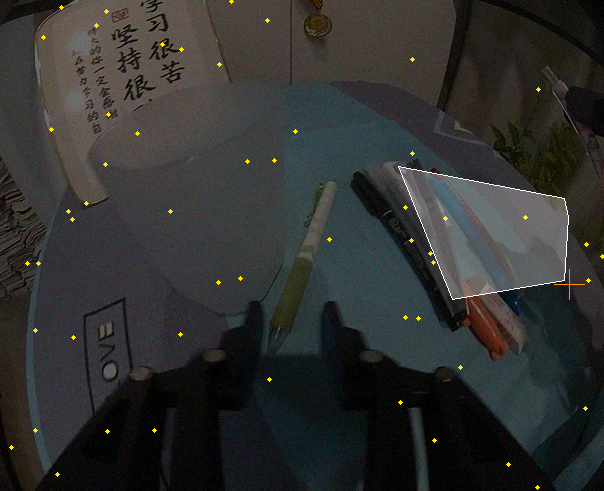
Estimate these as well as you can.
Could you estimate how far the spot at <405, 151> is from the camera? 0.23m
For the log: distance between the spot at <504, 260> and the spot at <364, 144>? 0.17m
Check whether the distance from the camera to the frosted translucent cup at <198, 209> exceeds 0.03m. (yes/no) yes
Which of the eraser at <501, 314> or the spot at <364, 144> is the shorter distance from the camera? the eraser at <501, 314>
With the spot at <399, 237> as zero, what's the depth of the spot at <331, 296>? -0.02m
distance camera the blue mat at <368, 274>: 0.14m
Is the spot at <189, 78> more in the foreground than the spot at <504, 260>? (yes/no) no
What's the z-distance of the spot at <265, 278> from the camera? 0.12m
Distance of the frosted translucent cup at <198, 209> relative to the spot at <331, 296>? 0.09m
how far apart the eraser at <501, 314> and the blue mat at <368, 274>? 0.09m
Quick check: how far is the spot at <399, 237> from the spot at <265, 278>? 0.09m
